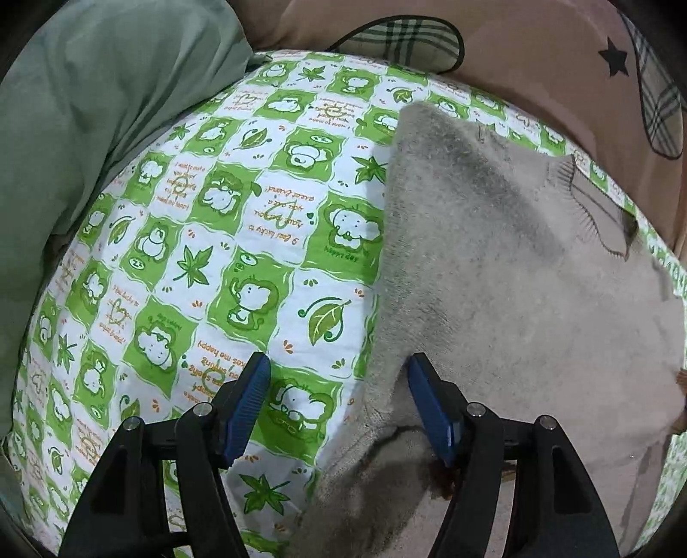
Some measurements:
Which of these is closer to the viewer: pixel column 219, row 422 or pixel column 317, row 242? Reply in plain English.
That's pixel column 219, row 422.
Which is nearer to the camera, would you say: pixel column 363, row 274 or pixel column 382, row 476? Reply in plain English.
Should be pixel column 382, row 476.
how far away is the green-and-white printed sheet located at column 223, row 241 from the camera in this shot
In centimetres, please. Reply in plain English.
Close to 14.3 cm.
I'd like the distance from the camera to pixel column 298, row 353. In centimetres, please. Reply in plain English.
Maybe 12.6 cm.
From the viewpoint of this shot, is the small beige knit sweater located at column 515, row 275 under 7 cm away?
No
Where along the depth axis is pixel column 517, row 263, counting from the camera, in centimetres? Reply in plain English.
Roughly 13.8 cm from the viewpoint.
